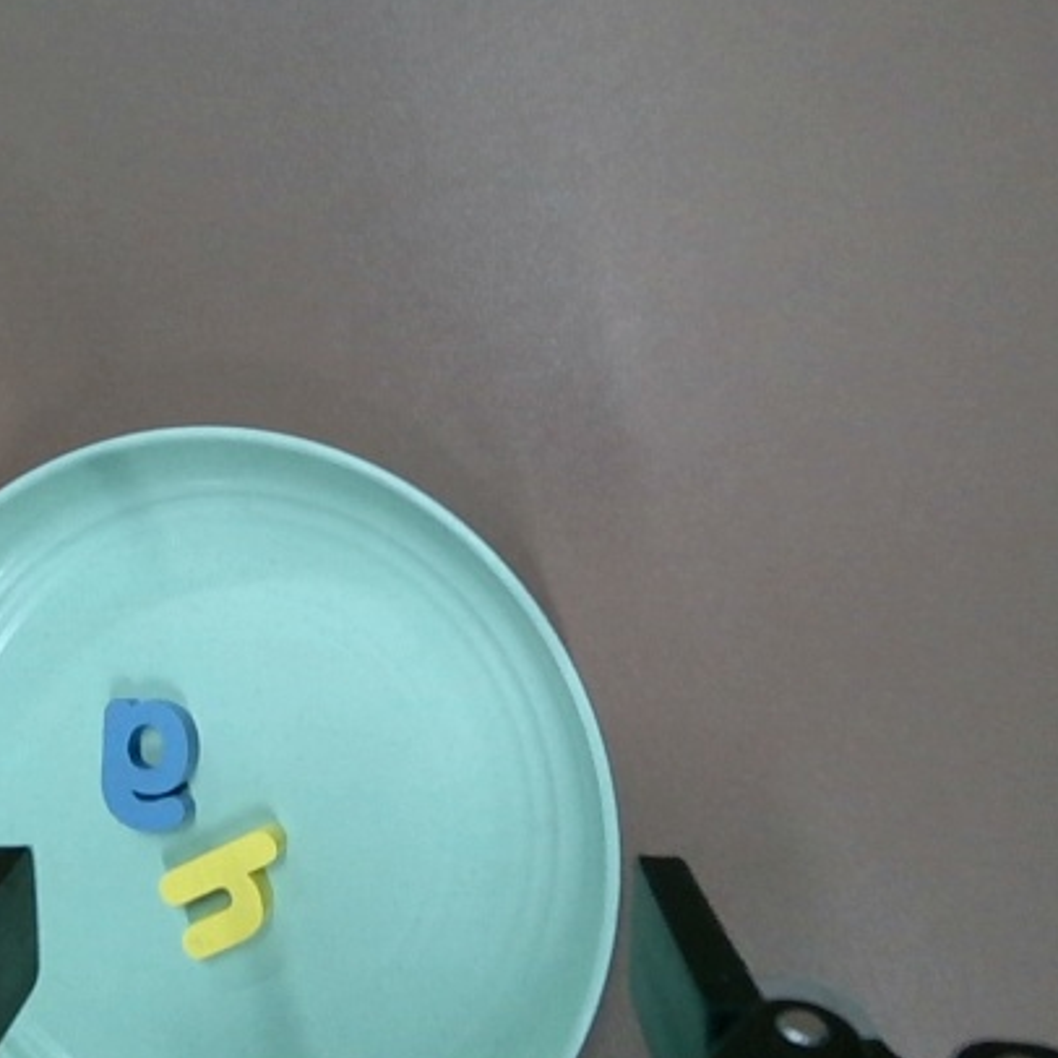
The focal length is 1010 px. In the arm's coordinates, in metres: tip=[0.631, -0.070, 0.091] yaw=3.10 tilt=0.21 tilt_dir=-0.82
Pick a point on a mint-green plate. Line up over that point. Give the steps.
Mint-green plate: pixel (381, 691)
Going straight down, the gripper lands at: (415, 789)
Offset right in the image ≈ -0.008 m
Offset up in the image ≈ 0.025 m
Image right, in the arm's axes = (cos(yaw), sin(yaw)) = (cos(3.10), sin(3.10)) = (-0.999, 0.042)
Image up, in the arm's axes = (-sin(yaw), cos(yaw)) = (-0.042, -0.999)
Move = offset right * image right + offset up * image up = -0.008 * (-0.999, 0.042) + 0.025 * (-0.042, -0.999) = (0.007, -0.025) m
Goal = tip + move = (0.631, -0.070) + (0.007, -0.025) = (0.638, -0.095) m
Distance to move = sqrt(0.007^2 + (-0.025)^2) = 0.026 m
Already lined up (within 0.02 m)? 0.026 >= 0.02, so no
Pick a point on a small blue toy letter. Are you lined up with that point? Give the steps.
Small blue toy letter: pixel (144, 796)
Going straight down, the gripper lands at: (415, 789)
Offset right in the image ≈ -0.070 m
Offset up in the image ≈ -0.002 m
Image right, in the arm's axes = (cos(yaw), sin(yaw)) = (cos(3.10), sin(3.10)) = (-0.999, 0.042)
Image up, in the arm's axes = (-sin(yaw), cos(yaw)) = (-0.042, -0.999)
Move = offset right * image right + offset up * image up = -0.070 * (-0.999, 0.042) + (-0.002) * (-0.042, -0.999) = (0.070, -0.001) m
Goal = tip + move = (0.631, -0.070) + (0.070, -0.001) = (0.701, -0.071) m
Distance to move = sqrt(0.070^2 + (-0.001)^2) = 0.070 m
Lined up (within 0.02 m)? 0.070 >= 0.02, so no
